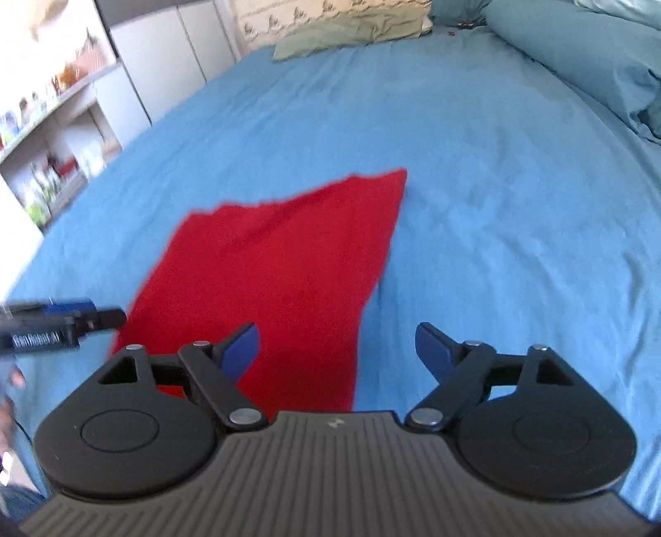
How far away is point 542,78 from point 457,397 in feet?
2.17

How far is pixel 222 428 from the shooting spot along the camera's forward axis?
0.06 meters

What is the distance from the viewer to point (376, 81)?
21.78 inches

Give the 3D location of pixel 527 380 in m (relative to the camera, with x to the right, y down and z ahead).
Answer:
(0.050, 0.032, 0.064)

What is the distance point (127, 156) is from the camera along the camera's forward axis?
621 mm

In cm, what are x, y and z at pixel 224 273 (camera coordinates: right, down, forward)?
(-8.5, 1.0, 21.9)

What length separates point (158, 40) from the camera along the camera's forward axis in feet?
3.15

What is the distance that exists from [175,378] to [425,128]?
380 millimetres

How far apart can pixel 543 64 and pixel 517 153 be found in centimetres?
45.4

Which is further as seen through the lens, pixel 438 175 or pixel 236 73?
pixel 236 73

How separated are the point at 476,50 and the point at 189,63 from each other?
4.435ft

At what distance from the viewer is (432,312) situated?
0.595 ft

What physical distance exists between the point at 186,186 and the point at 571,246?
45.7cm

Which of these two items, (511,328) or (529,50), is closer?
(511,328)

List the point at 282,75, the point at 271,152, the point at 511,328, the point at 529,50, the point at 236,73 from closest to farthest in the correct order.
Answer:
1. the point at 511,328
2. the point at 271,152
3. the point at 529,50
4. the point at 282,75
5. the point at 236,73

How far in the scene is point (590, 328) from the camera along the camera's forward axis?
0.14 meters

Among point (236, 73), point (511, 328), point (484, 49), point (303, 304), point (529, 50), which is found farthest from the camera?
point (236, 73)

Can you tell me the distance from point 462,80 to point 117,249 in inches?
25.31

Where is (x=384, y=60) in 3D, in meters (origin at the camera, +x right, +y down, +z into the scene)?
(0.132, -0.552, 0.705)

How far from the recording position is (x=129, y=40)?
79.2cm

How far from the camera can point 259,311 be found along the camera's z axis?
19.3cm

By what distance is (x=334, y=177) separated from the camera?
0.31 meters

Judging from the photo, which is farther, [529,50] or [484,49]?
[484,49]
